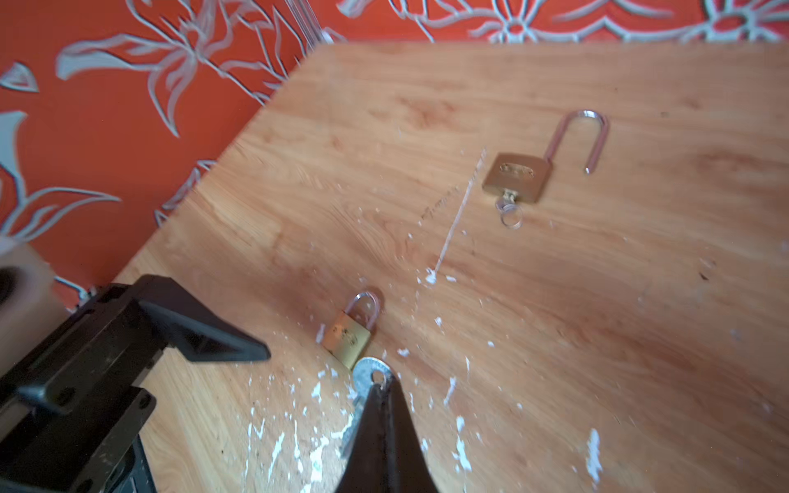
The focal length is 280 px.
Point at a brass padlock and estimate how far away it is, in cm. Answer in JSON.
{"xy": [346, 341], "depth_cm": 28.4}
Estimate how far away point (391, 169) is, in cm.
39.6
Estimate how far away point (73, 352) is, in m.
0.138
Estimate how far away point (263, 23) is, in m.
0.636
